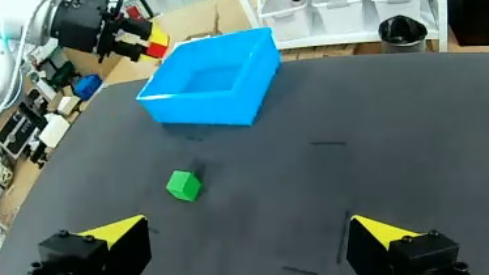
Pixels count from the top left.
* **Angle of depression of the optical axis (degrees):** 43
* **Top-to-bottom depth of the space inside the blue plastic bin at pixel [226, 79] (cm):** 6.8
